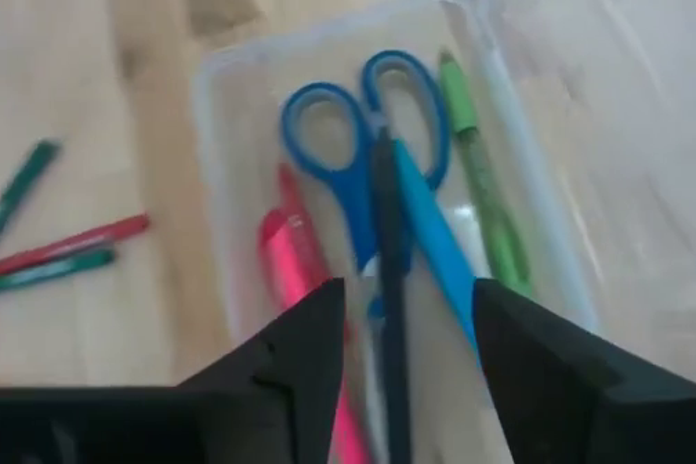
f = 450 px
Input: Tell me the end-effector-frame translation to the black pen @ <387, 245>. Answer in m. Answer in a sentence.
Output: The hand-frame displacement from the fingertips to the black pen @ <387, 245> is 0.002 meters left, 0.021 meters down and 0.078 meters forward.
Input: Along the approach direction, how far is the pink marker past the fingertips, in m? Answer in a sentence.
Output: Along where the gripper points, the separation between its tips and the pink marker is 0.083 meters.
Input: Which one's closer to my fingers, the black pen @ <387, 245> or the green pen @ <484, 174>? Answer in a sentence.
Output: Comparing distances from the fingertips to the black pen @ <387, 245> and to the green pen @ <484, 174>, the shorter one belongs to the black pen.
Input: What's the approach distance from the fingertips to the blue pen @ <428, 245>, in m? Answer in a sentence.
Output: The approach-axis offset between the TCP and the blue pen @ <428, 245> is 0.072 meters.
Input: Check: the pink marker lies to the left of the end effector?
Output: yes
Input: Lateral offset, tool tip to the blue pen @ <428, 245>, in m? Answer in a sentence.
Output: Compared with the fingertips, the blue pen @ <428, 245> sits off to the side by 0.014 meters right.
